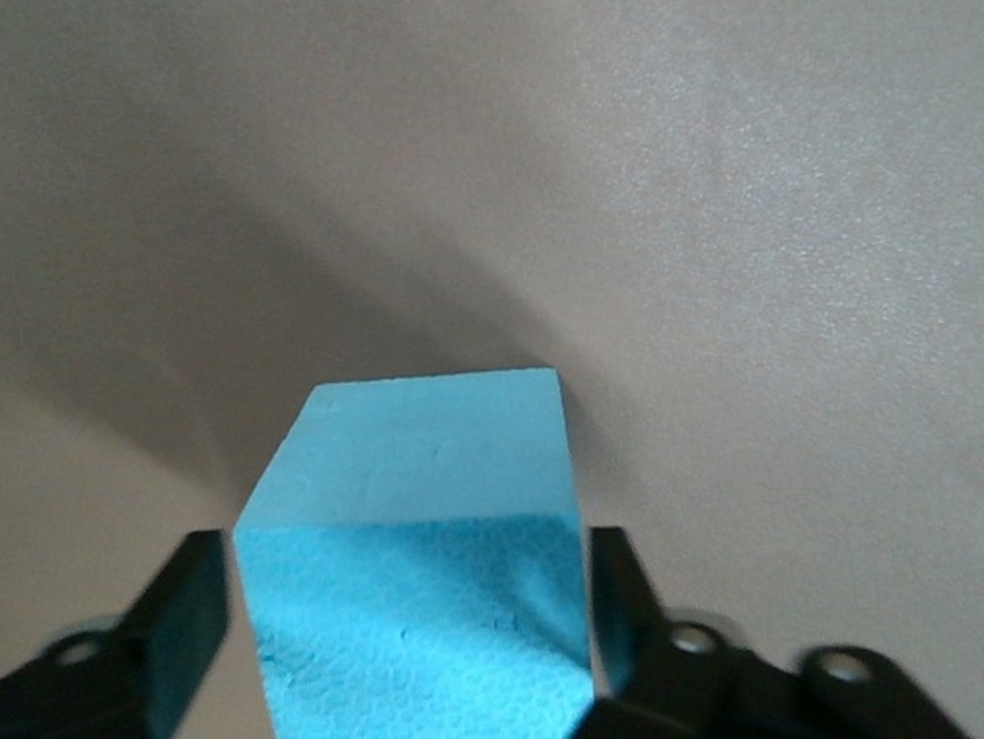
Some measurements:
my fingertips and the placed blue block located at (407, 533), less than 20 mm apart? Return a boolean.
false
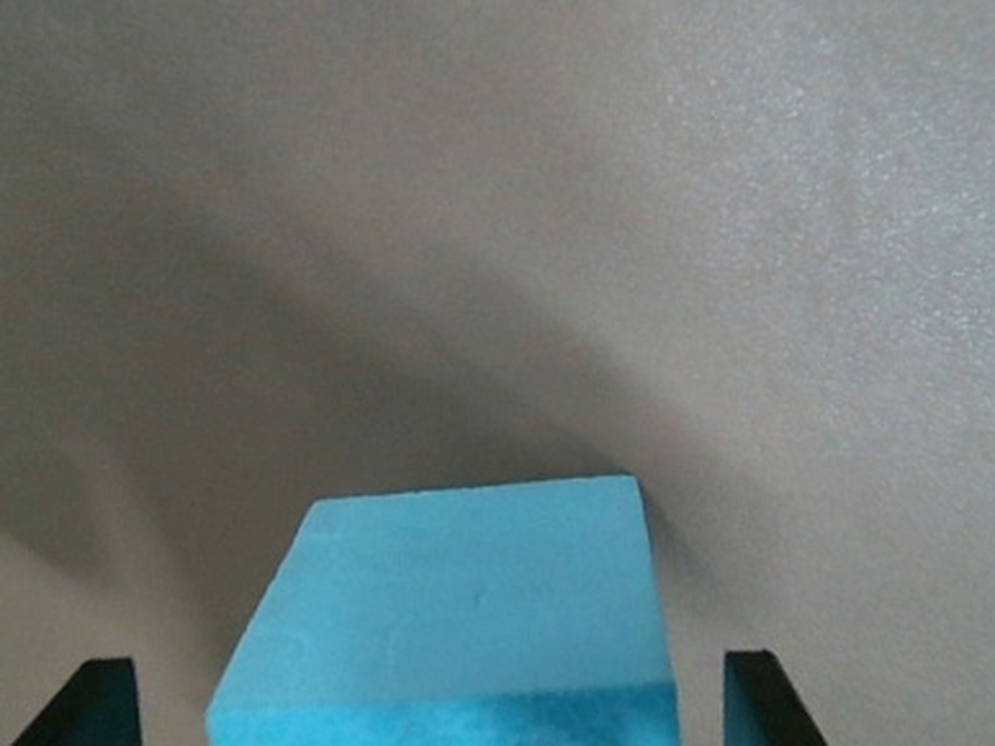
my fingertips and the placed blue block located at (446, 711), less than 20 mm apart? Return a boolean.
false
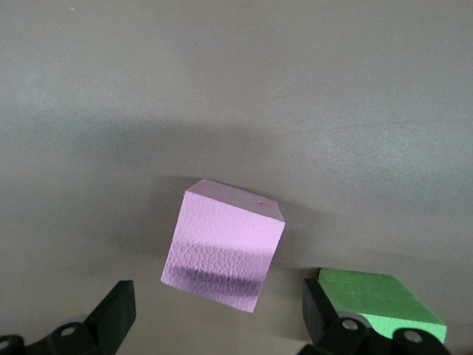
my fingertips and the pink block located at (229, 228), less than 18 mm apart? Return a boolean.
false
